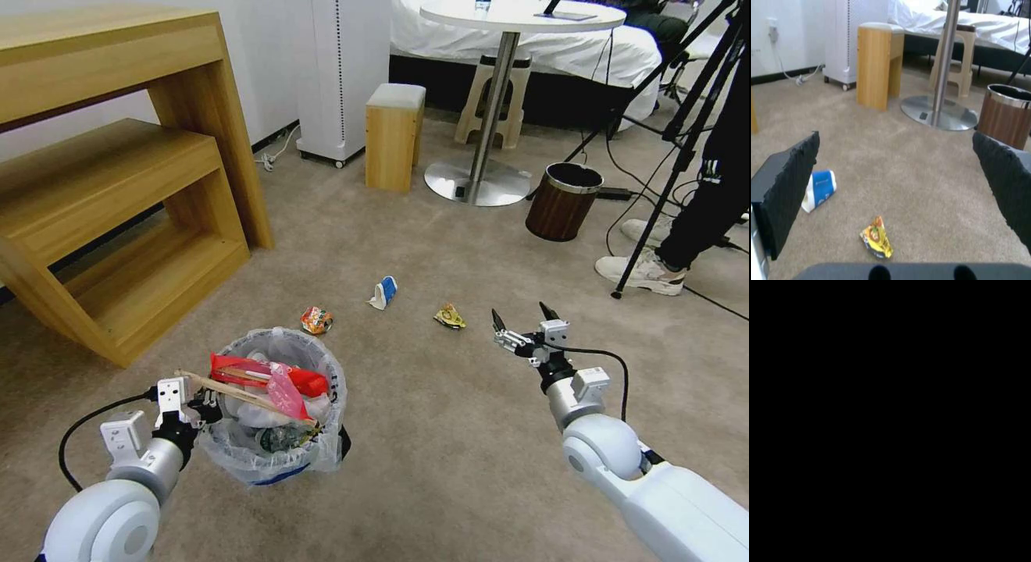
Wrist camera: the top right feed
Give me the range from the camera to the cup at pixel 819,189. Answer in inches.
24.3
